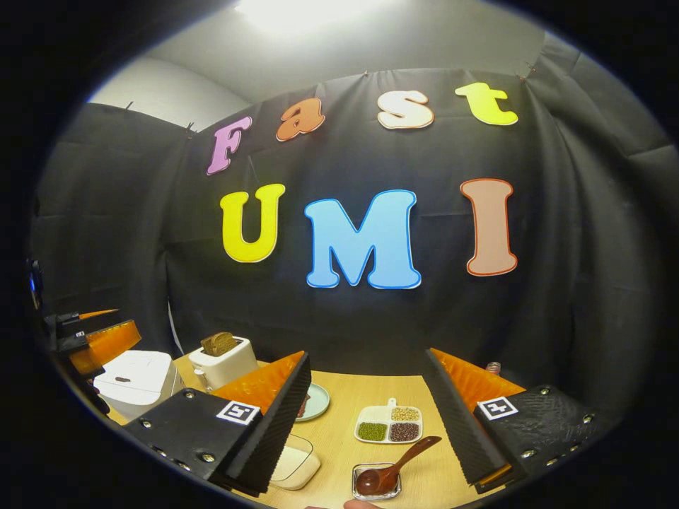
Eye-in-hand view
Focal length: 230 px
estimated 3D distance, pixel 356,134 to pixel 482,233 (m): 0.543
estimated 3D distance, pixel 238,396 to the tabletop at 361,396 (m): 0.629
estimated 3D distance, pixel 467,341 to pixel 475,104 (m): 0.905
estimated 3D distance, pixel 529,265 to pixel 210,254 (m): 1.154
